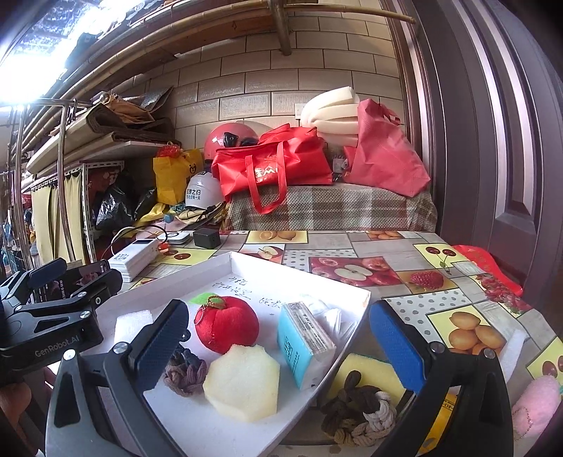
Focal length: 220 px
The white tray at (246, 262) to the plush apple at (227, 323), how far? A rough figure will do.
17cm
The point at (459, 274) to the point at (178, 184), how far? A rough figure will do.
101cm
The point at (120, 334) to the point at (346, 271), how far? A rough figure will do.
37cm
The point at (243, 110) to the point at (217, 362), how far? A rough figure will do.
110cm
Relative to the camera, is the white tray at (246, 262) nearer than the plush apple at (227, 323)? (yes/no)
no
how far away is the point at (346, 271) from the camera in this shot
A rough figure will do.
38cm
